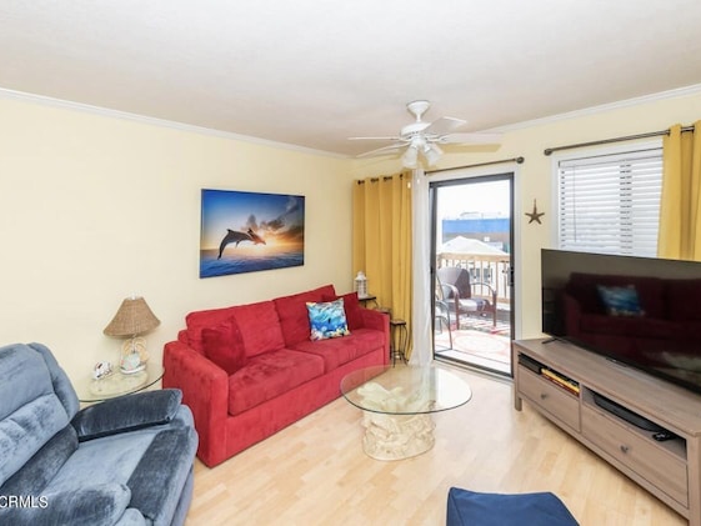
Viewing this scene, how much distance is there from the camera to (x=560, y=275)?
2.66m

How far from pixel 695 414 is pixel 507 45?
203 cm

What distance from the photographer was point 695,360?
1.89 m

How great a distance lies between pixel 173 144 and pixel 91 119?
0.55 meters

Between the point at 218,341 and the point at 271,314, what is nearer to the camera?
the point at 218,341

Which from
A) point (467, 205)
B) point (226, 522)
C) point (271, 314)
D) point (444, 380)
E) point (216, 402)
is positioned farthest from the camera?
point (467, 205)

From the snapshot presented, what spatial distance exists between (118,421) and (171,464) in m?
0.48

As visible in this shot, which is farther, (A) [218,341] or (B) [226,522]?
(A) [218,341]

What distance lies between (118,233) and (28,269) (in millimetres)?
565

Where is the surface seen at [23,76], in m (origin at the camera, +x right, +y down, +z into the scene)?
(-1.86, -1.06, 1.88)

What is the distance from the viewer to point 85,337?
2350 millimetres

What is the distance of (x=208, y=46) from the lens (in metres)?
1.68

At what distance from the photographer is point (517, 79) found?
2.17 meters

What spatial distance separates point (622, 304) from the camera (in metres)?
2.24

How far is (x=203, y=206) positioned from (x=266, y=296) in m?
1.09

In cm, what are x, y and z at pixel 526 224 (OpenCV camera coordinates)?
(156, -34, 314)

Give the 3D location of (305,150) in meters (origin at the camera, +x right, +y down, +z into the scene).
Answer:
(-0.50, -1.23, 3.75)

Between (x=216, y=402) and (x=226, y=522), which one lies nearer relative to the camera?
(x=226, y=522)

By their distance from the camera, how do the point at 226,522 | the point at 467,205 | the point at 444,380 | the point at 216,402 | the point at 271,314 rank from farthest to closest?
the point at 467,205
the point at 271,314
the point at 444,380
the point at 216,402
the point at 226,522

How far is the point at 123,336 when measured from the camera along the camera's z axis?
99.0 inches

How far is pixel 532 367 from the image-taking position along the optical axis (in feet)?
8.66

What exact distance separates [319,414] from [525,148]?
286cm

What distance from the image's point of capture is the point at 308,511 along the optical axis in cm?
176
